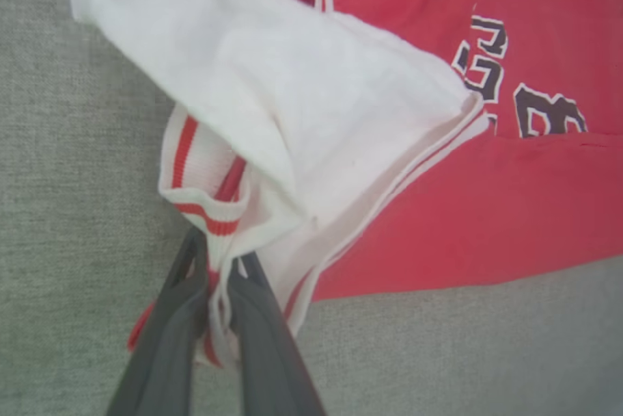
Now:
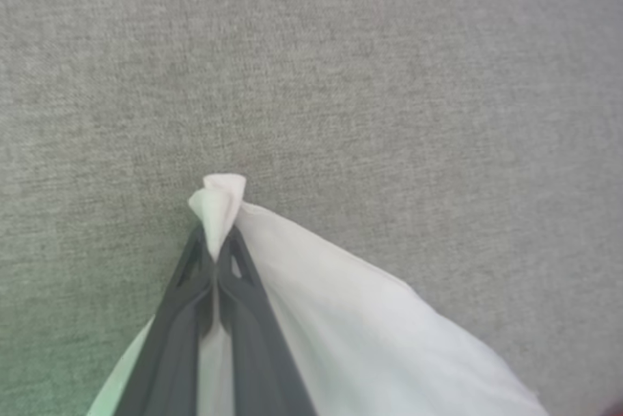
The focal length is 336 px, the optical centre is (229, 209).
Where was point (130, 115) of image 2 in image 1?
out of view
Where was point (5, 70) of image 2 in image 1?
out of view
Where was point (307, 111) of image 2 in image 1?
out of view
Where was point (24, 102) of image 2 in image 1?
out of view
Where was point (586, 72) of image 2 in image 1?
out of view
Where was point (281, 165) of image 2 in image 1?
out of view
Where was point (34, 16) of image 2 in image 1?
out of view
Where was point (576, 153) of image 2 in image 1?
out of view
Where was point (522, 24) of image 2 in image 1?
out of view
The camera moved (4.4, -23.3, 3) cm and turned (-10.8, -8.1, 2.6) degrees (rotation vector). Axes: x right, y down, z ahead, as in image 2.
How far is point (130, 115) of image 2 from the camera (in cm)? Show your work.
Same point in image 1: out of view, so can't triangulate
Depth ≈ 8.8 cm
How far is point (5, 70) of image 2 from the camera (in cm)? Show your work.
Same point in image 1: out of view, so can't triangulate
Depth ≈ 8.4 cm
